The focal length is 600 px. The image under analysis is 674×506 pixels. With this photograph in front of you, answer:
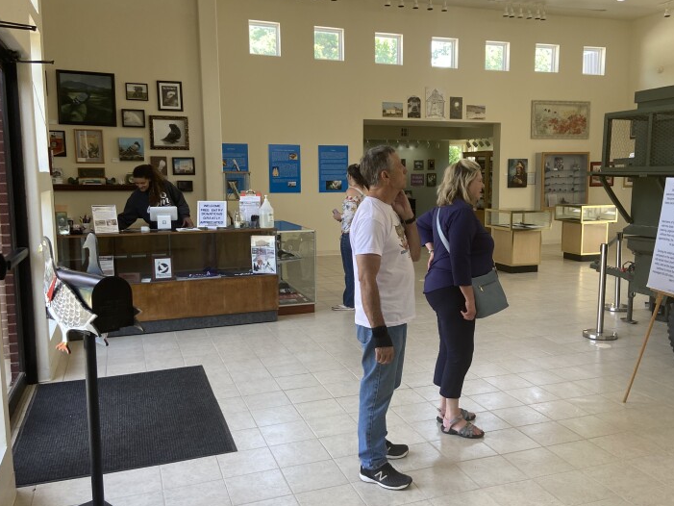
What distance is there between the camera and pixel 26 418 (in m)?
4.17

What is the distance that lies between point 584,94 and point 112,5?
10.6 m

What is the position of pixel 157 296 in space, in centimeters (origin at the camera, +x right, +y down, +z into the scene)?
(-184, 45, 629)

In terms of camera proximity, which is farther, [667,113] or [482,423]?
[667,113]

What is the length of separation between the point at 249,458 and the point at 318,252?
9.34m

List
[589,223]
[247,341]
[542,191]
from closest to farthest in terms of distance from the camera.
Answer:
[247,341], [589,223], [542,191]

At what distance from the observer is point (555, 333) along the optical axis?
20.4 ft

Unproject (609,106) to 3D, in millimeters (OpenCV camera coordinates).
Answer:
(6562, -3537, 14211)

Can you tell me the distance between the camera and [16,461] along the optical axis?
355 centimetres

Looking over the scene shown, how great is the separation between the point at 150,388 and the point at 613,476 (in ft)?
10.8

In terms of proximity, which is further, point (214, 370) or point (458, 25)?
point (458, 25)

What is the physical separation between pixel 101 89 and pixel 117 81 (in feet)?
0.83

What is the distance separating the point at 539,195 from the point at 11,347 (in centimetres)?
1192

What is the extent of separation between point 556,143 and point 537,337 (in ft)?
30.1

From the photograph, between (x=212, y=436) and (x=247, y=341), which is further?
(x=247, y=341)

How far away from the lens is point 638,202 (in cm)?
542

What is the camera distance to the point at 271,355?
5524 mm

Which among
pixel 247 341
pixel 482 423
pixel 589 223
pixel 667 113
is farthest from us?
pixel 589 223

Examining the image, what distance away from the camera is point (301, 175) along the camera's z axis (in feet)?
40.1

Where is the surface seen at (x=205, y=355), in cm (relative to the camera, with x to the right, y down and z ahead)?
(-119, 93, 555)

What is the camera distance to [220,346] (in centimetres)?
582

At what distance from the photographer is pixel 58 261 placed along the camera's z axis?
588 centimetres

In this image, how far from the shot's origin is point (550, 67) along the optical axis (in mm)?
13788
